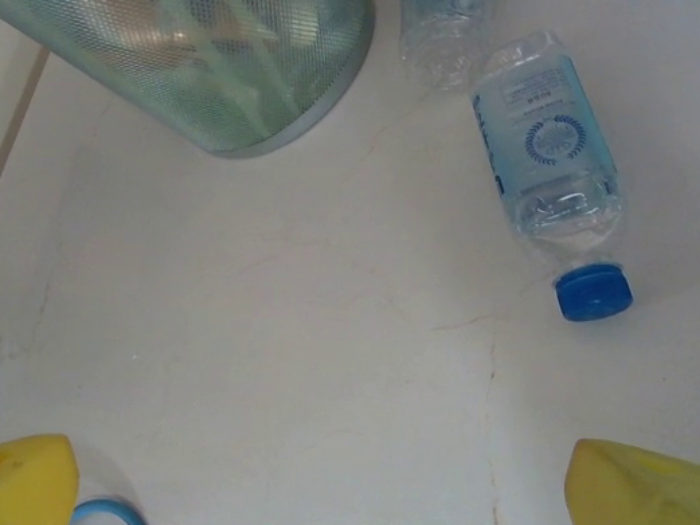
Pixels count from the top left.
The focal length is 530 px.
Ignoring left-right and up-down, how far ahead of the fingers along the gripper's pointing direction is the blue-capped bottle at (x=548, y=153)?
7.8in
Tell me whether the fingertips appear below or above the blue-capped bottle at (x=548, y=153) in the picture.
below
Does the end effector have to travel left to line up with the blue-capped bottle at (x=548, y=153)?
no
